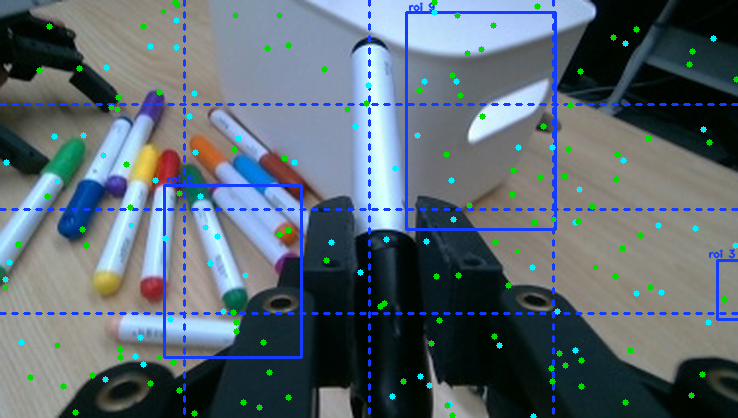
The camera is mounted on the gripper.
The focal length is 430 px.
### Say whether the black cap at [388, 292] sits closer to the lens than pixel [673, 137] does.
Yes

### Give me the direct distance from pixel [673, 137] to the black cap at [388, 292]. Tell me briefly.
Around 2.15 m, point to point.

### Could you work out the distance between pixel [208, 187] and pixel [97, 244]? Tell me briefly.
Straight line: 0.08 m.

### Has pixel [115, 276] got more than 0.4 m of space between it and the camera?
No

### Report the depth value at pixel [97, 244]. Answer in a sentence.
Its depth is about 0.27 m.

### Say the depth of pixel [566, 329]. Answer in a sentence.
Its depth is about 0.06 m.

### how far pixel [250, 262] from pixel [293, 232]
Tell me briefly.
Roughly 0.03 m.

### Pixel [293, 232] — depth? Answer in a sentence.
That's 0.29 m.

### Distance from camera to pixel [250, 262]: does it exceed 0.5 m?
No

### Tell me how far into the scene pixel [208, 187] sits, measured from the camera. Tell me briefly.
Maybe 0.32 m.

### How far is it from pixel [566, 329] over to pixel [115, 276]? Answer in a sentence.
The distance is about 0.25 m.

